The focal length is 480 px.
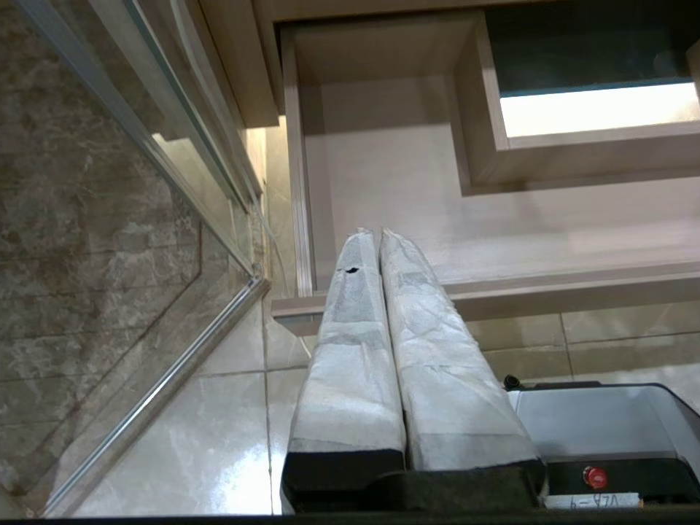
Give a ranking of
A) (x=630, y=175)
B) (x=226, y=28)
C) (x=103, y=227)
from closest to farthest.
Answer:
(x=226, y=28), (x=630, y=175), (x=103, y=227)

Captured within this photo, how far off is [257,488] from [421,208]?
571 mm

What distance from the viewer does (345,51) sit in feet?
2.23

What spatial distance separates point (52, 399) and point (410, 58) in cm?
85.4

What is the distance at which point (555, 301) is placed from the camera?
1.733 ft

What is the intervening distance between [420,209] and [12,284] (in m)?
0.79

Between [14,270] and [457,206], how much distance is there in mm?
846

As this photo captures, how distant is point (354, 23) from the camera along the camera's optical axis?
634 mm

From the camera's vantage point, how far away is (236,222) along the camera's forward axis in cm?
82.2

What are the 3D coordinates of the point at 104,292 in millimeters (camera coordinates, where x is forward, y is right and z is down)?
(889, -478, 60)

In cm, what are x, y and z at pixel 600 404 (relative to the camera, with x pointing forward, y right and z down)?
(65.3, 34.1, 19.5)

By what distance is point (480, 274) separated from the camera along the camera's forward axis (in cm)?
68.7

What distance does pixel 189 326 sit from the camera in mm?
876

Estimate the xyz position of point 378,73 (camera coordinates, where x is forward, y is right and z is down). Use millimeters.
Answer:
(739, 42, -293)

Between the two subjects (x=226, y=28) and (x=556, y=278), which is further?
(x=226, y=28)

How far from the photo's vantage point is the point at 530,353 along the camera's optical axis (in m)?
0.91

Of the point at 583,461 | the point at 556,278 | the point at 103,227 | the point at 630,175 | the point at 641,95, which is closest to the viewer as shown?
the point at 556,278

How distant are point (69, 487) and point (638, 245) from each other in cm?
100.1

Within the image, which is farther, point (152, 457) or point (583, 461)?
point (152, 457)

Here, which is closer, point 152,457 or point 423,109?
point 423,109

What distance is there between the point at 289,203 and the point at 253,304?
0.22 meters

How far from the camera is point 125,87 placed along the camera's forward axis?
0.38m

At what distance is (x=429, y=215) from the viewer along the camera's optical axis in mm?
707
